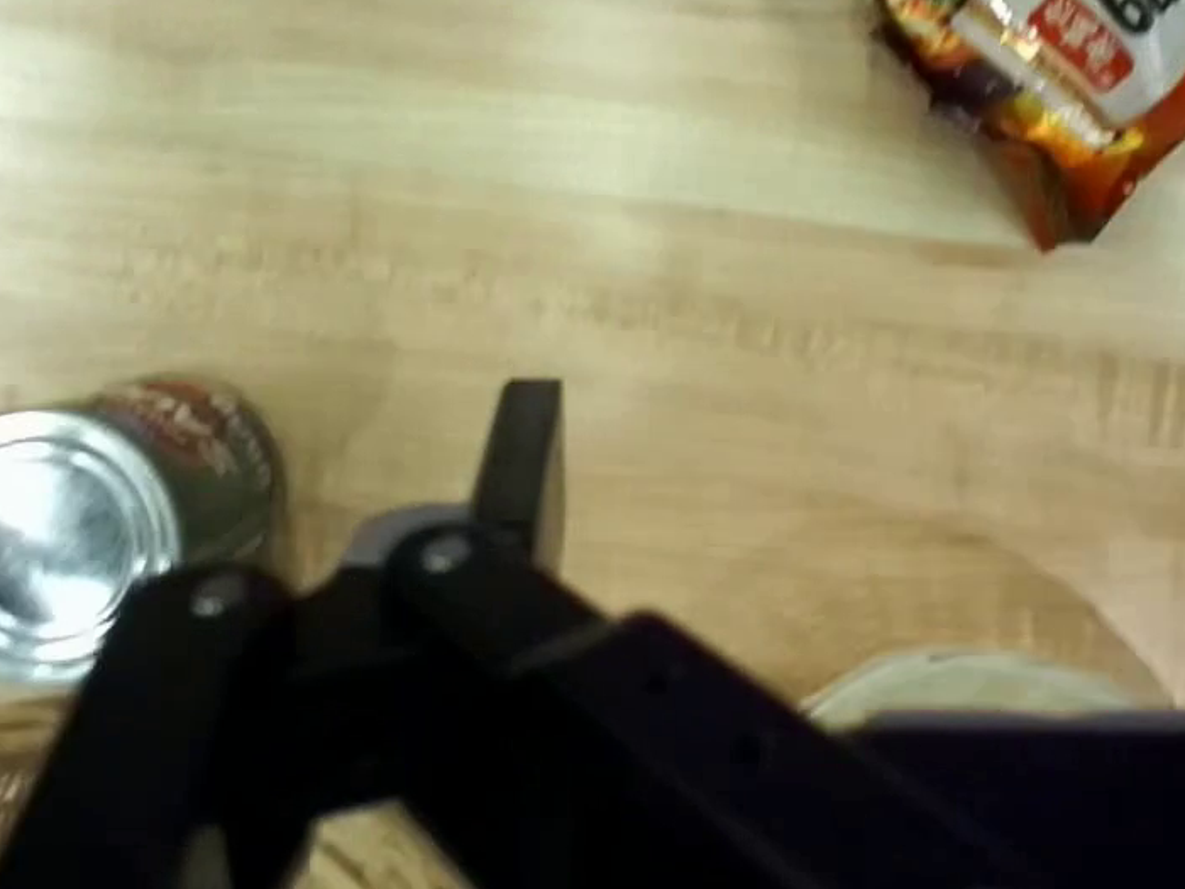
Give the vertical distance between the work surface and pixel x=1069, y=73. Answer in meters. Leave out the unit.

0.031

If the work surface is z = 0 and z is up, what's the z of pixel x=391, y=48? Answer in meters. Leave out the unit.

0.000

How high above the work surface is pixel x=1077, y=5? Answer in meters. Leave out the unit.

0.039

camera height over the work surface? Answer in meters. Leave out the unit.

0.360

